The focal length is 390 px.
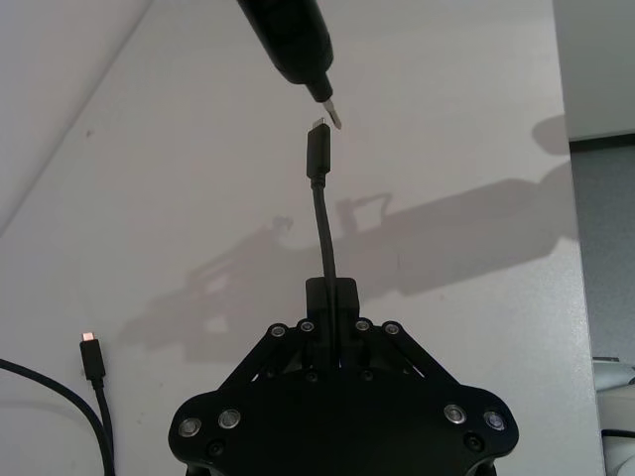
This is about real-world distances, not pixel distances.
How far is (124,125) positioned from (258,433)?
441mm

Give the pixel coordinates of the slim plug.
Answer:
[317, 153]

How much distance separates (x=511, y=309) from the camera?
25.7 centimetres

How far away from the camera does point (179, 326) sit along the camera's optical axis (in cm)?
28.6

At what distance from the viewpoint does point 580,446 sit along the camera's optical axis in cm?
21.2

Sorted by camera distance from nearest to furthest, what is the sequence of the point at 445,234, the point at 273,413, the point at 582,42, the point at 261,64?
the point at 273,413, the point at 445,234, the point at 261,64, the point at 582,42

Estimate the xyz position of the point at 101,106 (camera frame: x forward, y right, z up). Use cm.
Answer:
(47.5, -26.7, 15.4)

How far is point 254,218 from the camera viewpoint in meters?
0.339

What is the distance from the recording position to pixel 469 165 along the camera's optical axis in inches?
13.26

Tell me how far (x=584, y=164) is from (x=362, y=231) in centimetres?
107.0

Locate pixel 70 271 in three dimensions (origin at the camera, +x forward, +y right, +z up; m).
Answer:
(0.327, -0.209, -0.033)

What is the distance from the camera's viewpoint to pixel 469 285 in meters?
0.272

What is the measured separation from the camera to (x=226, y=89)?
459 mm

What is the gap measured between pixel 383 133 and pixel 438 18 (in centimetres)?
21.4

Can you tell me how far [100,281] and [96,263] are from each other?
0.021 m

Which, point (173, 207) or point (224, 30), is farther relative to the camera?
point (224, 30)

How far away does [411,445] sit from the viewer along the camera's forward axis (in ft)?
0.309

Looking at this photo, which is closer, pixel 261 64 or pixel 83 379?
pixel 83 379
